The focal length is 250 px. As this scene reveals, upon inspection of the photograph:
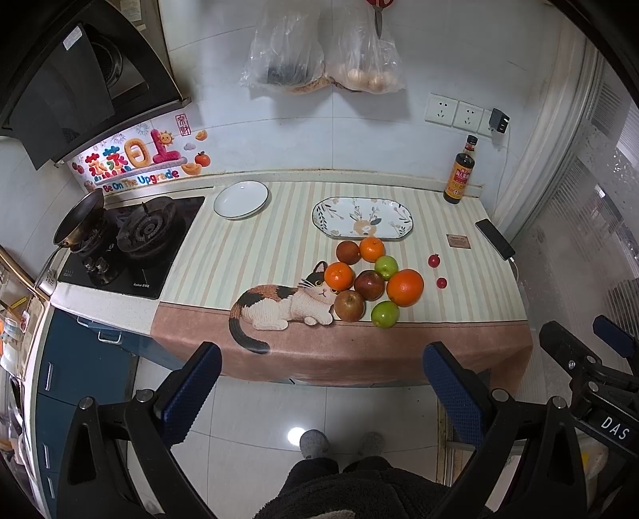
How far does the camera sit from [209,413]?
3.378 ft

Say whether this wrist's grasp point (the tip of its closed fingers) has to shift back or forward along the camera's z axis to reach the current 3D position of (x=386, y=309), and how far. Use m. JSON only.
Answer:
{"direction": "forward", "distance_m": 0.343}

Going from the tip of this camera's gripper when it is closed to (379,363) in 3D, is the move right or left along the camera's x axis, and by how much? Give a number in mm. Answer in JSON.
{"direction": "right", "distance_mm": 119}

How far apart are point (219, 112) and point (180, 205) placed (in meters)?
0.35

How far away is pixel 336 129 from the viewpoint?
620mm

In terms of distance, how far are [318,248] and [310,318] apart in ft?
0.63

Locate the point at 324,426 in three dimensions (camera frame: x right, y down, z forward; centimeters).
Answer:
(1.6, 74.8, 101.1)

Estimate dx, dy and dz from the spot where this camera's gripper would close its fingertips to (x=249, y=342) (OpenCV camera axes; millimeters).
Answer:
(-152, 115, 354)

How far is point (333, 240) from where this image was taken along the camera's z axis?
632 mm

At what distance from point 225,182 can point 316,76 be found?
49.1 cm

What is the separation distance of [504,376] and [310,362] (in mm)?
590

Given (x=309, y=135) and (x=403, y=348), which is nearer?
(x=403, y=348)

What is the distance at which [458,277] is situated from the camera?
56.1cm

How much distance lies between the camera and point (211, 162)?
2.371ft

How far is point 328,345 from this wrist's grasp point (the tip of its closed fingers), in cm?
36.8

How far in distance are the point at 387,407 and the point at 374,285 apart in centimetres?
87.8

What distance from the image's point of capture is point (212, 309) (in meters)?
0.53

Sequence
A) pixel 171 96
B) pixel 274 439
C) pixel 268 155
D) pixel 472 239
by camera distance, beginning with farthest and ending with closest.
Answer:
pixel 274 439
pixel 268 155
pixel 472 239
pixel 171 96

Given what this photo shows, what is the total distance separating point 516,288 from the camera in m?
0.54

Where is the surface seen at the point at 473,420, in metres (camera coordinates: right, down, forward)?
(0.053, 0.052, 0.062)

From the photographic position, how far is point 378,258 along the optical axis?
22.18 inches

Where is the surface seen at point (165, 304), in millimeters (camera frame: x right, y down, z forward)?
(-401, 83, 534)

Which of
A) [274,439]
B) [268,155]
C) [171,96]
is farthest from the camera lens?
[274,439]

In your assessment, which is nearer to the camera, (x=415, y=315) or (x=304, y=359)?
(x=304, y=359)

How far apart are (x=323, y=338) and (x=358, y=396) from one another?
78.9 centimetres

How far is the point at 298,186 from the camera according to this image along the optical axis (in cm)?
76.6
